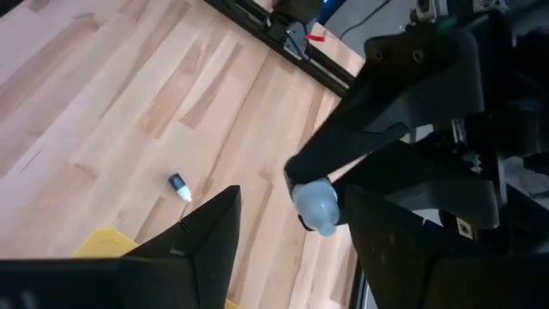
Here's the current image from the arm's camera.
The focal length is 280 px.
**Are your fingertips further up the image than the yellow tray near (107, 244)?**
yes

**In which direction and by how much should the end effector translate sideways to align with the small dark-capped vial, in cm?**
left: 15.9 centimetres

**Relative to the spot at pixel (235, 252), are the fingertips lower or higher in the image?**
higher

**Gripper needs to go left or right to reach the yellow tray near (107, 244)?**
left

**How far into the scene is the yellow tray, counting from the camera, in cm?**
33.1 centimetres

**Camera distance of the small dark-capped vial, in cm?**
43.4 centimetres

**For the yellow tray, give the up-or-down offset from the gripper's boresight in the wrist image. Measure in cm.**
down: 16.3 centimetres

